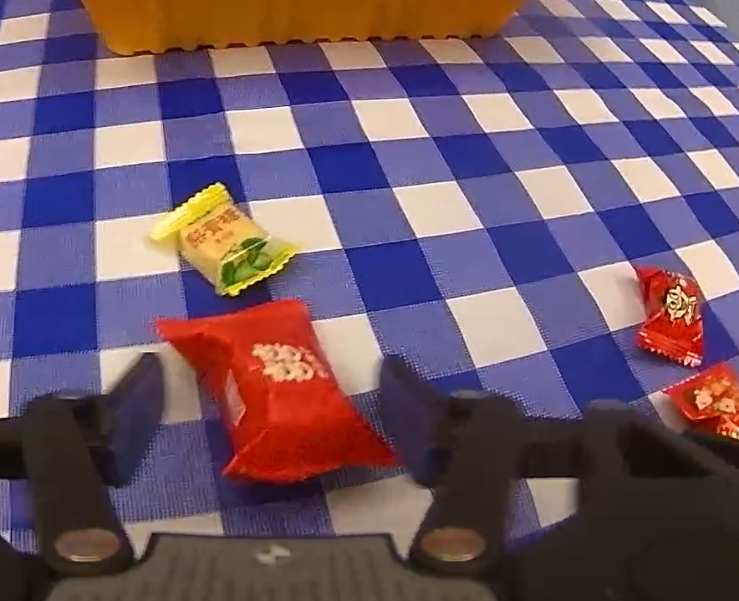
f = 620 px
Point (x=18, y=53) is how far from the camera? 256 mm.
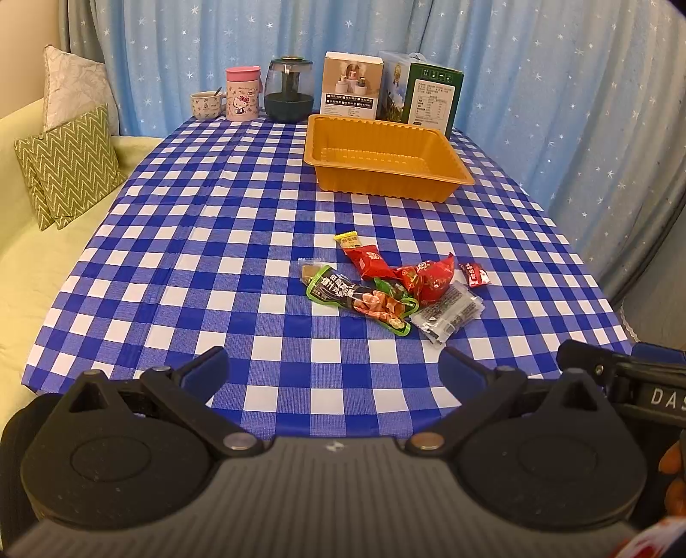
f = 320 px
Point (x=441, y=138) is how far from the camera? 571 mm.
